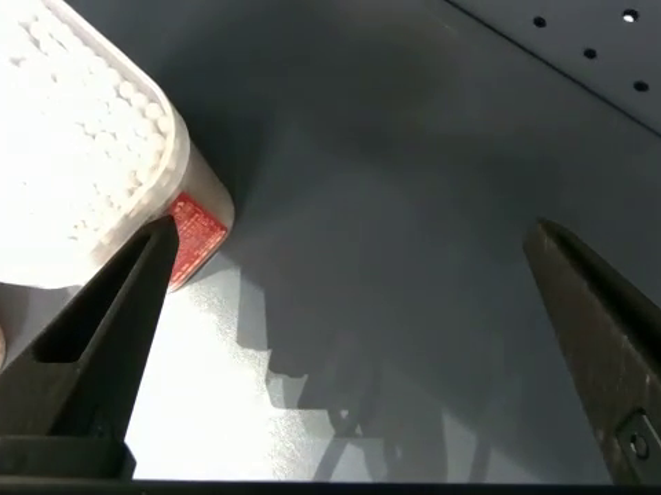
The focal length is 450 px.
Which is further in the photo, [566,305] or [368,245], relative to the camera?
[368,245]

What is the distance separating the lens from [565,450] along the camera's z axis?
17.6 centimetres

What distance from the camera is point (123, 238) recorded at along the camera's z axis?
4.81 inches

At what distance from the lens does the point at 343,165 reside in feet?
0.63

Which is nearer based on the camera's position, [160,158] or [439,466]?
[160,158]

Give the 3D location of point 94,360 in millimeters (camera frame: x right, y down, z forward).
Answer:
(-43, 21, 80)

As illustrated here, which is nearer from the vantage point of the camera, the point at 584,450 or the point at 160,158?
the point at 160,158

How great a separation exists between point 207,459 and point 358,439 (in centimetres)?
6.1

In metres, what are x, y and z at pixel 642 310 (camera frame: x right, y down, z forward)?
(0.059, 0.012, 0.087)

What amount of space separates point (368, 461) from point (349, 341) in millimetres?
46

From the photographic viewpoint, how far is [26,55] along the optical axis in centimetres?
11.6

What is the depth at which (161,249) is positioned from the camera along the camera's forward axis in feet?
0.38

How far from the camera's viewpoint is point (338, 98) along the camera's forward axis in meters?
0.20

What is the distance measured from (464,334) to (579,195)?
0.08 m

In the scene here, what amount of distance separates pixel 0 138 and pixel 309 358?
0.407 feet

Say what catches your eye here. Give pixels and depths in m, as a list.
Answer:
- shelf (424, 138): 0.195 m

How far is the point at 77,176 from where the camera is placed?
0.383 ft

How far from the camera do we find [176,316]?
18.4 centimetres
